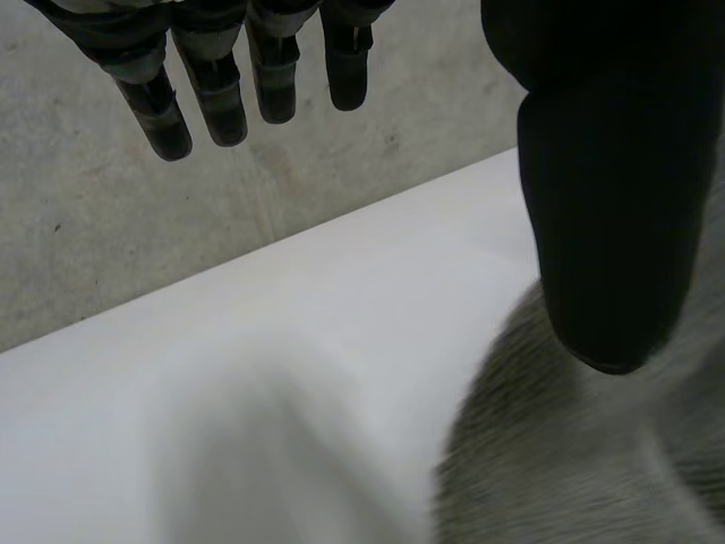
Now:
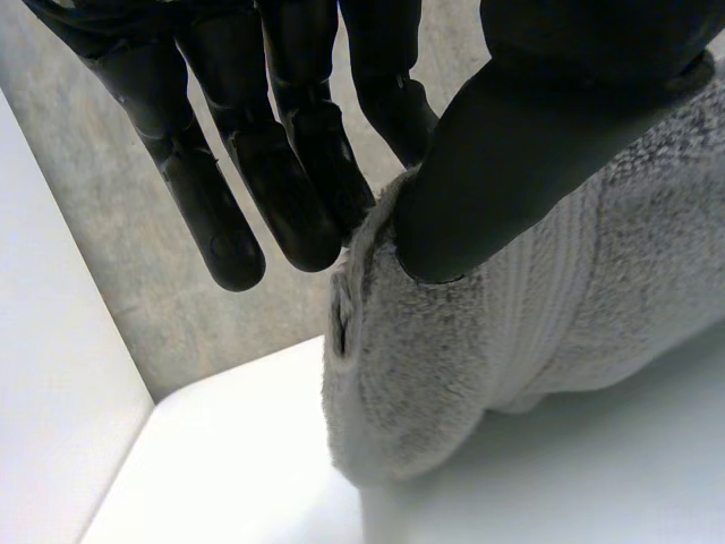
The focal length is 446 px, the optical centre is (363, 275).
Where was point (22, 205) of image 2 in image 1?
out of view
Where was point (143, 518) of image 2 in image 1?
out of view
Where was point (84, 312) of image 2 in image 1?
out of view
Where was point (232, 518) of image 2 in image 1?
out of view
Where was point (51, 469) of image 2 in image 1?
out of view
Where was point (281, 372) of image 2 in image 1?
out of view
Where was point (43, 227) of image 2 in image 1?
out of view
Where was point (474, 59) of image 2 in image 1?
out of view
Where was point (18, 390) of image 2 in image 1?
out of view
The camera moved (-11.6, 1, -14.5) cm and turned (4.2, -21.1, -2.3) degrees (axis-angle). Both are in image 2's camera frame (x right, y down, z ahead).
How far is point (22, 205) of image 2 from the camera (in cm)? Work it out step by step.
In image 1: out of view, so can't triangulate
Depth by eye ≈ 50.5 cm
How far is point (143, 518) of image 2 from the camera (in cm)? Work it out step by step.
In image 1: out of view, so can't triangulate
Depth by eye ≈ 41.5 cm
